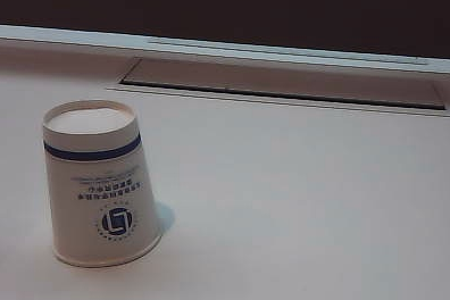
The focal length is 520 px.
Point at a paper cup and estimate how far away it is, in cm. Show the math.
Pixel: (105, 221)
Opposite edges: (94, 101), (109, 265)
Size in the image = √((109 - 94)² + (265 - 101)²) = 165 px
Real size ≈ 10.4 cm
Distance = focal length × real size / size in the image = 520 × 10.4 / 165 = 32.8 cm
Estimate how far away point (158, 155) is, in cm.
45.6
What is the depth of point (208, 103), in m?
0.560
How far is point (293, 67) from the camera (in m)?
0.682
